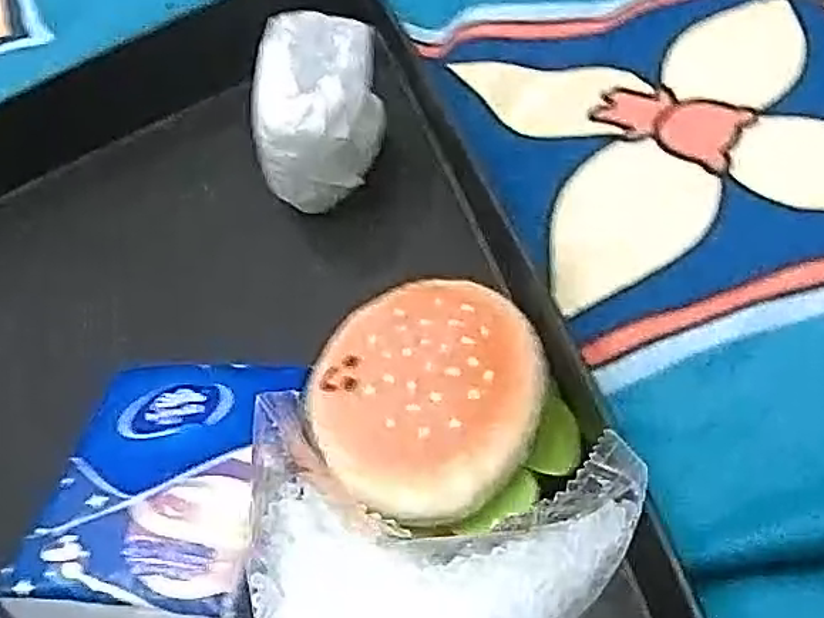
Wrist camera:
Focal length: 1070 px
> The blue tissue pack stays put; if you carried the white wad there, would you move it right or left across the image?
left
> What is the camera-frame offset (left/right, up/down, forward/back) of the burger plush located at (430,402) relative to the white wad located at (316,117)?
2.3 centimeters to the right / 7.5 centimeters down / 5.6 centimeters back
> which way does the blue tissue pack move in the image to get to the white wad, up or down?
up
